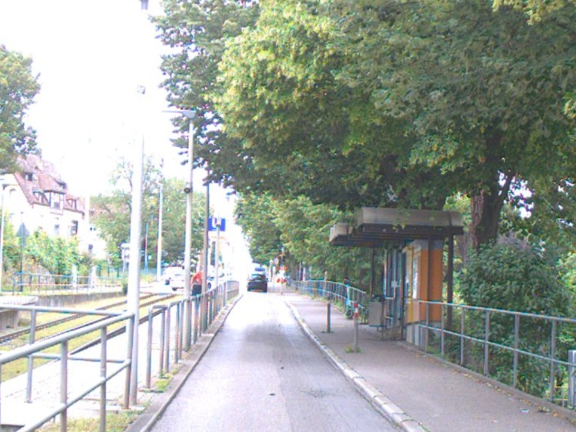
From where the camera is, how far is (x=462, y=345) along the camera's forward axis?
2528cm

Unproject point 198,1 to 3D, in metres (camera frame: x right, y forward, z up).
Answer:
(-2.05, 29.81, 4.72)

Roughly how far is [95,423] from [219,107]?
1359 centimetres

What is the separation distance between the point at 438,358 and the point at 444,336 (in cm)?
285

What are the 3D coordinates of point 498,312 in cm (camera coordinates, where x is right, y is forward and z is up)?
(329, 2020, -145)

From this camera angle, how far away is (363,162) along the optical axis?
2832cm

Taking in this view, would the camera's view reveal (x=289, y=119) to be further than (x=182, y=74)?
No

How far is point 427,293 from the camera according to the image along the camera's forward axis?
25835 millimetres

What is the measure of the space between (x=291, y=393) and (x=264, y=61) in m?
7.90

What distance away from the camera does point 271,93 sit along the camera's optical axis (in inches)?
901

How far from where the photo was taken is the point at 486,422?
12400 millimetres

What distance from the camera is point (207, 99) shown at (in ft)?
95.7

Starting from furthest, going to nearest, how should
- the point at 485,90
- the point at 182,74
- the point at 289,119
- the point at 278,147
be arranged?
the point at 182,74 → the point at 278,147 → the point at 289,119 → the point at 485,90

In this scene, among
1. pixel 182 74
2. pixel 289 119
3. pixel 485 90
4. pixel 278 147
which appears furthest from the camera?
pixel 182 74

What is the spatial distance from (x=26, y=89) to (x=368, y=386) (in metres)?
65.3

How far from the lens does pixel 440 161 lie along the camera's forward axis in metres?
21.3

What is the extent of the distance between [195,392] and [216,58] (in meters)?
13.8

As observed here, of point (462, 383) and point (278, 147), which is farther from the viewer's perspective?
point (278, 147)

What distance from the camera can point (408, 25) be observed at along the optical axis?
15896mm

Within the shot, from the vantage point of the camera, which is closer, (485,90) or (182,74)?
(485,90)

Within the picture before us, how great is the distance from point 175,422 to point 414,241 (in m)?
17.5

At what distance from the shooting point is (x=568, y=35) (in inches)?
487

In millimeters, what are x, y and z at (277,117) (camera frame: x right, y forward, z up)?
(-209, 25413, 1852)
